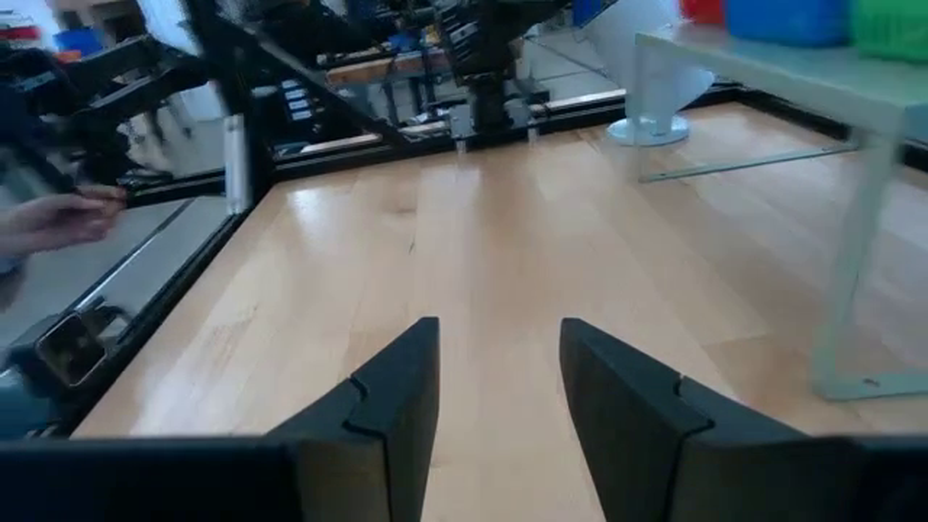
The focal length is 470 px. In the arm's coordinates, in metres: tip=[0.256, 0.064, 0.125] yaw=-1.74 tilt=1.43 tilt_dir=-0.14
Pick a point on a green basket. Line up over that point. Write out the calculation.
Green basket: pixel (877, 23)
Spot straight below the gripper: below the image
Error right in the image ≈ 0.192 m
Error up in the image ≈ 0.160 m
Image right, in the arm's axes = (cos(yaw), sin(yaw)) = (cos(-1.74), sin(-1.74)) = (-0.168, -0.986)
Image up, in the arm's axes = (-sin(yaw), cos(yaw)) = (0.986, -0.168)
Move = error right · image right + error up · image up = 0.192 · (-0.168, -0.986) + 0.160 · (0.986, -0.168) = (0.126, -0.216) m
Target = tip + move = (0.256, 0.064) + (0.126, -0.216) = (0.382, -0.152) m
Length of the move = √(0.126² + (-0.216)²) = 0.250 m
Lined up already (within 0.02 m)? 0.250 ≥ 0.02, so no
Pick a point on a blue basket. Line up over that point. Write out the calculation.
Blue basket: pixel (793, 23)
Spot straight below the gripper: below the image
Error right in the image ≈ 0.191 m
Error up in the image ≈ 0.219 m
Image right, in the arm's axes = (cos(yaw), sin(yaw)) = (cos(-1.74), sin(-1.74)) = (-0.168, -0.986)
Image up, in the arm's axes = (-sin(yaw), cos(yaw)) = (0.986, -0.168)
Move = error right · image right + error up · image up = 0.191 · (-0.168, -0.986) + 0.219 · (0.986, -0.168) = (0.184, -0.225) m
Target = tip + move = (0.256, 0.064) + (0.184, -0.225) = (0.440, -0.161) m
Length of the move = √(0.184² + (-0.225)²) = 0.291 m
Lined up already (within 0.02 m)? 0.291 ≥ 0.02, so no
